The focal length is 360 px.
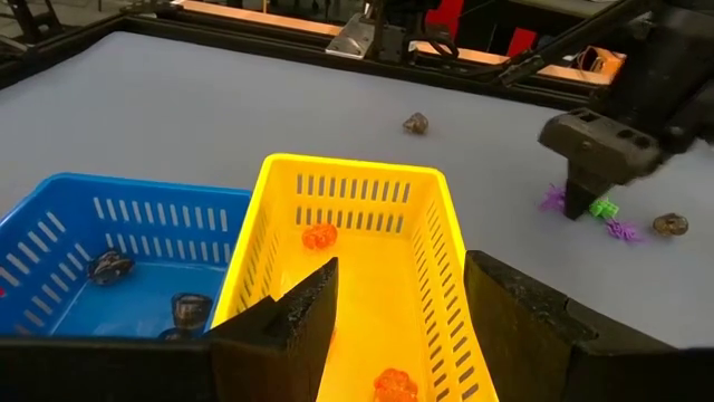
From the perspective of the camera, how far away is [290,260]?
0.766 feet

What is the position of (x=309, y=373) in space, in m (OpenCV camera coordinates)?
(-0.010, 0.034, 0.073)

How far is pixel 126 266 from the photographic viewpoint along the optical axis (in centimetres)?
20.9

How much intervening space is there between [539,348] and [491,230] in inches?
8.79

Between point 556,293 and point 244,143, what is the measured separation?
301 mm

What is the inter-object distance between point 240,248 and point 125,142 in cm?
22.0

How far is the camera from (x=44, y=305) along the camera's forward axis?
0.182 meters

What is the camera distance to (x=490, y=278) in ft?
0.280

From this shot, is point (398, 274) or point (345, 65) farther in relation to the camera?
point (345, 65)

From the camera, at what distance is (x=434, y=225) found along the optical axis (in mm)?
214

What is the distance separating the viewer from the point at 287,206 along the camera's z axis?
23.6 cm

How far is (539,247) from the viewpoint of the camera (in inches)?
10.69

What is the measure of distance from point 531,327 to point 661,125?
8.27 inches

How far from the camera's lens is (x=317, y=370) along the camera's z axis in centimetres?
7.9

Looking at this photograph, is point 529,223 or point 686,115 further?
point 529,223

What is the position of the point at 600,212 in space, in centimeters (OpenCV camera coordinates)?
(20.5, 0.7, 30.5)

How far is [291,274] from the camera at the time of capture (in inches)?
8.91

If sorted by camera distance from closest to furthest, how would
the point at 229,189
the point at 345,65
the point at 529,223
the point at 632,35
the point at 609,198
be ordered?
the point at 229,189 → the point at 632,35 → the point at 529,223 → the point at 609,198 → the point at 345,65

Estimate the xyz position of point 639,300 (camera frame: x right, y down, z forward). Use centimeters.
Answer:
(19.2, 6.6, 24.5)

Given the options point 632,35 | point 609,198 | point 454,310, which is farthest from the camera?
point 609,198

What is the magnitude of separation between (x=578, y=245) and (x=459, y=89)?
0.253m

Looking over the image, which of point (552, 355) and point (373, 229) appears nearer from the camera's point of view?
point (552, 355)

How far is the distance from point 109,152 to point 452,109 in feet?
1.122
